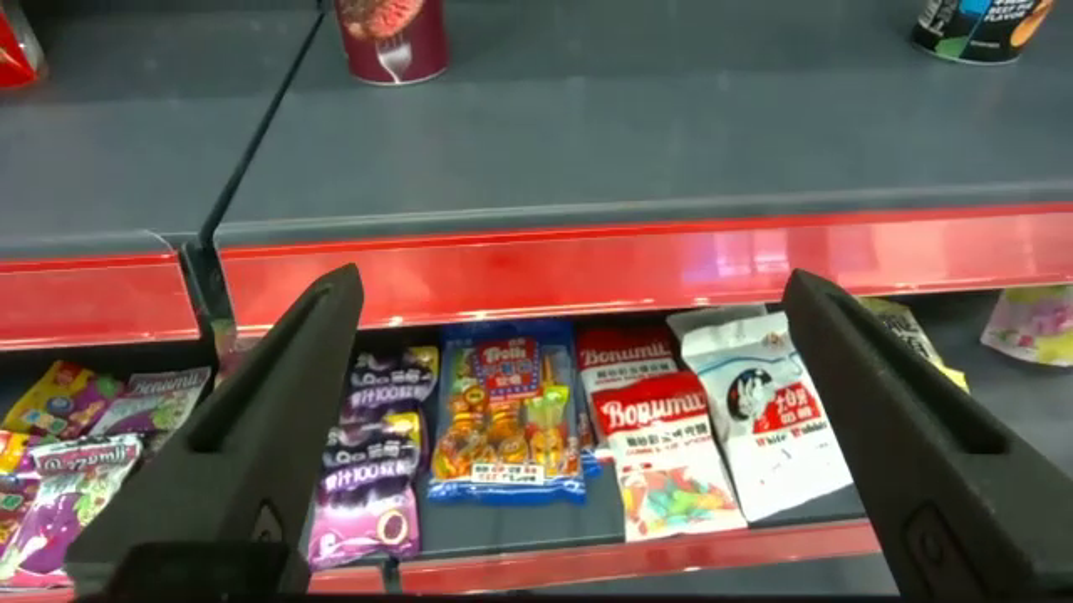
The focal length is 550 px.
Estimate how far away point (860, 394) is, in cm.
10.0
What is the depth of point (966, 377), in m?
0.69
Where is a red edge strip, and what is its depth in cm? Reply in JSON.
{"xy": [780, 545], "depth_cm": 57.4}
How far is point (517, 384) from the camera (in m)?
0.64
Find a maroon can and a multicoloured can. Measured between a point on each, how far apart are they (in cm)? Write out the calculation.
Maroon can: pixel (393, 27), depth ~ 31.7 cm
Multicoloured can: pixel (969, 30), depth ~ 34.8 cm
Difference across the image ~ 36.0 cm
Depth difference = 34.8 - 31.7 = 3.1 cm
Total distance = sqrt(difference across the image**2 + depth difference**2) = sqrt(36.0**2 + 3.1**2) = 36.1 cm
